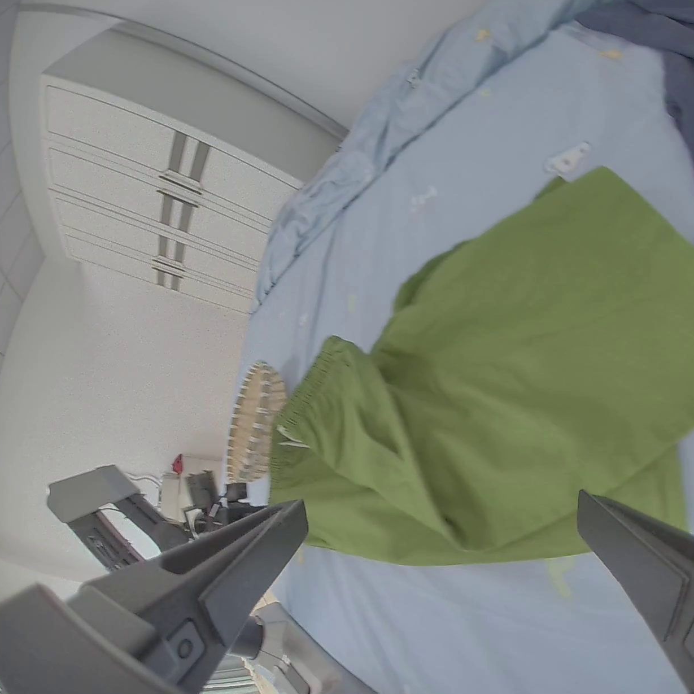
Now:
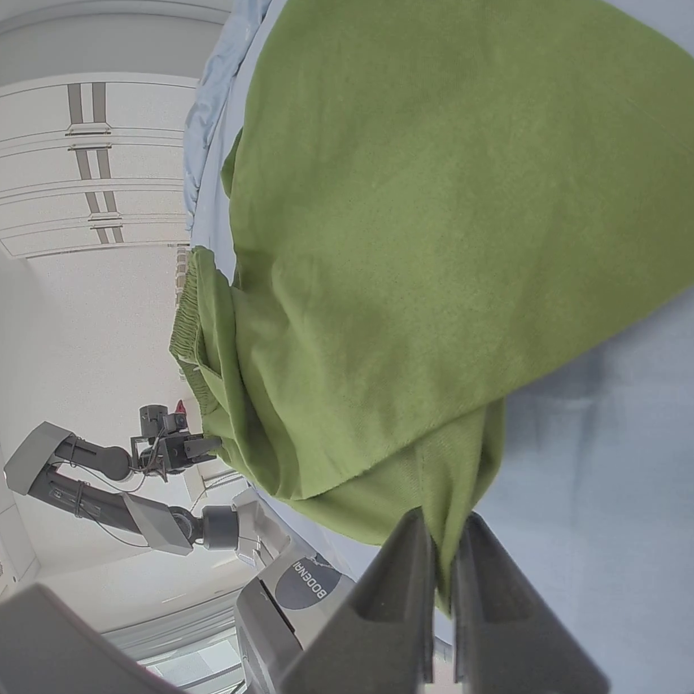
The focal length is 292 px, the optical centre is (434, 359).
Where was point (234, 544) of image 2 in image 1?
[254, 654]
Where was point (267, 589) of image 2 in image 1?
out of view
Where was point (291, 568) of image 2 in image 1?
out of view
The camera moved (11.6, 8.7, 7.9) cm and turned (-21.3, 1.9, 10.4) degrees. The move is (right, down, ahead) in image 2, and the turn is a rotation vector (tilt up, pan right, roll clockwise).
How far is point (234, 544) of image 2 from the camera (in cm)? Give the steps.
In image 1: (254, 654)
Lens distortion: too large to triangulate
Depth ~ 40.9 cm
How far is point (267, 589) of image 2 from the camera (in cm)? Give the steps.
In image 1: out of view, so can't triangulate
Depth ~ 23.3 cm
